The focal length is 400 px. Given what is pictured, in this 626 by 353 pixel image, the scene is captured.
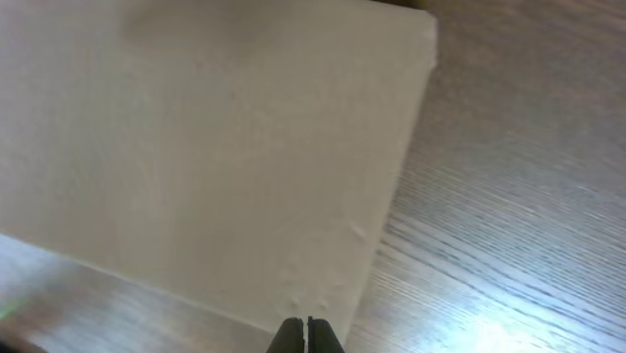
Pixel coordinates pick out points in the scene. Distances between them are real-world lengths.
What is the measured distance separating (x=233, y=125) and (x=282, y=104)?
0.024 meters

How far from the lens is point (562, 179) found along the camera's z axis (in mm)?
244

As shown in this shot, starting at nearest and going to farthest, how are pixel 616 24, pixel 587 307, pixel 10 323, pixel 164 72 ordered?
pixel 164 72, pixel 616 24, pixel 587 307, pixel 10 323

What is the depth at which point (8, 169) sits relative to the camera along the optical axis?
193 mm

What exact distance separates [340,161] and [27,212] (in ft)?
0.511

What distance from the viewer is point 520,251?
26.2 cm

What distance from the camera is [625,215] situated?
240 mm

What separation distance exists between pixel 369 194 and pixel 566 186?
15.2 centimetres

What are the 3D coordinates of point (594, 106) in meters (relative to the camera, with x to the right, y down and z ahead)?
(0.160, -0.039, 0.229)

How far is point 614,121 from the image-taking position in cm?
22.8

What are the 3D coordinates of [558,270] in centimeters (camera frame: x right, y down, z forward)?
(16.0, 6.2, 25.9)

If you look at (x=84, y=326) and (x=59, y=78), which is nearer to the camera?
(x=59, y=78)

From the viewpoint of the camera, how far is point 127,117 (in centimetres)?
18.0

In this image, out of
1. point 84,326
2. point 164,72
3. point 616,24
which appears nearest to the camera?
point 164,72

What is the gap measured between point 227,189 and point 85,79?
0.083 m

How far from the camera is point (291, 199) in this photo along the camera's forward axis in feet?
0.570

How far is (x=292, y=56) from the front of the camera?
0.523ft

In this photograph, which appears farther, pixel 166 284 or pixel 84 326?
pixel 84 326

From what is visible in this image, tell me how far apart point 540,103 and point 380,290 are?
0.164 meters

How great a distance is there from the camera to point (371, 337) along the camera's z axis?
0.311 metres

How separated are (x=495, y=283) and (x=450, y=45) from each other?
161 mm

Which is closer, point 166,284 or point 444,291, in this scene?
point 166,284

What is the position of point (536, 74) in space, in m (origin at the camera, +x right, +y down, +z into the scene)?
(0.128, -0.058, 0.232)
